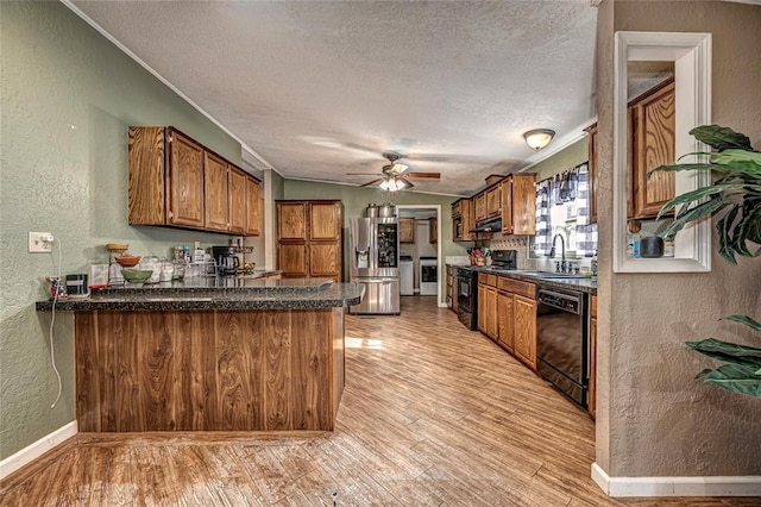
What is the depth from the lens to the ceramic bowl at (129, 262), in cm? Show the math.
Edges: (115, 259), (140, 258)
True size parallel to the image plane ~ 17.9 cm
Size in the image = sqrt((140 - 115)**2 + (259 - 258)**2) = 25 px
Focal length ~ 340 px
Distance from the camera = focal length * true size / size in the image = 340 * 17.9 / 25 = 243.4 cm
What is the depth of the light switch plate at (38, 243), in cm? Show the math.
Edges: (27, 242), (51, 242)
True size parallel to the image plane ~ 13.2 cm
Size in the image = 51 - 27 = 24 px
Distance from the camera = focal length * true size / size in the image = 340 * 13.2 / 24 = 187.0 cm
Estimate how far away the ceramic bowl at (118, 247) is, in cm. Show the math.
Edges: (105, 247), (129, 247)
True size parallel to the image plane ~ 16.9 cm
Size in the image = 129 - 105 = 24 px
Distance from the camera = focal length * true size / size in the image = 340 * 16.9 / 24 = 239.4 cm
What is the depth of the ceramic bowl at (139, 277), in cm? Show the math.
Edges: (121, 272), (152, 274)
True size parallel to the image plane ~ 22.1 cm
Size in the image = sqrt((152 - 121)**2 + (274 - 272)**2) = 31 px
Distance from the camera = focal length * true size / size in the image = 340 * 22.1 / 31 = 242.4 cm
